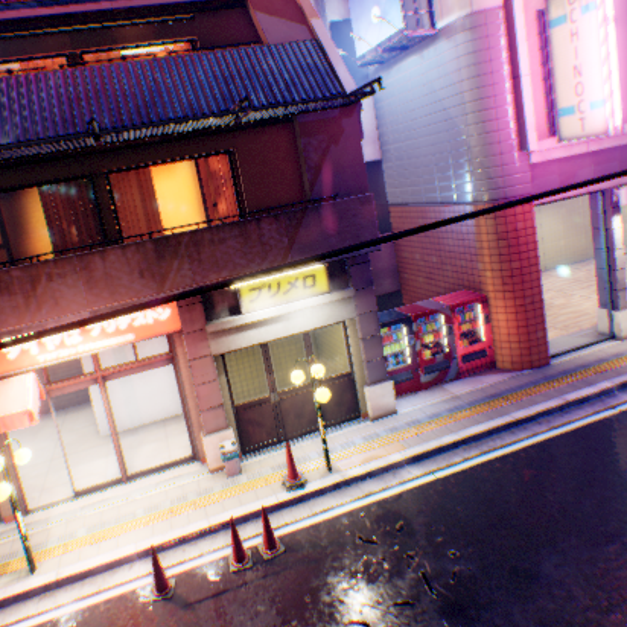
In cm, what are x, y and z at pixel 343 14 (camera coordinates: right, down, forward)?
(94, -968, 1496)

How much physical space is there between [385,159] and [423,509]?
35.9ft

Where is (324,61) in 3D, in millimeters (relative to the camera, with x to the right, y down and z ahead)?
(225, -5374, 9920)

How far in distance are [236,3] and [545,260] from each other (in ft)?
58.2

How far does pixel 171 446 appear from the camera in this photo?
12435 millimetres

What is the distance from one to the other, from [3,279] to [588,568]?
1017cm

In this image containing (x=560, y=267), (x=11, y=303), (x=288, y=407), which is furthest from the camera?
(x=560, y=267)

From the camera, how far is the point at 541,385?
1286 centimetres

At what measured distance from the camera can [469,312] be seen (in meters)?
13.7

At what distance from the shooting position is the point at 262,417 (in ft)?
37.8

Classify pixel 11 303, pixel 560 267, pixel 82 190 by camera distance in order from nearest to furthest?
pixel 11 303
pixel 82 190
pixel 560 267

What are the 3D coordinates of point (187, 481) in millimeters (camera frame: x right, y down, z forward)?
(-2804, 3622, 10865)

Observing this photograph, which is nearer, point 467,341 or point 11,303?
point 11,303

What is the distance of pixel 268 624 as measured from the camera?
7.57 m

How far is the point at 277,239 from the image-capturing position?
9622 millimetres

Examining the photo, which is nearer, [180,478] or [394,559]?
[394,559]

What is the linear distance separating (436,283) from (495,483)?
274 inches

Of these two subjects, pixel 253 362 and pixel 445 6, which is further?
pixel 253 362

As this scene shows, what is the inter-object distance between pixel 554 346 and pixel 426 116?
7482mm

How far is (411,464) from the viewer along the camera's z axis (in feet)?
35.4

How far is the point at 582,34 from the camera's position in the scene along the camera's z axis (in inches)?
426

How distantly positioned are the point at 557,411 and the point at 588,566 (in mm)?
4536

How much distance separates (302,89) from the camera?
949 centimetres
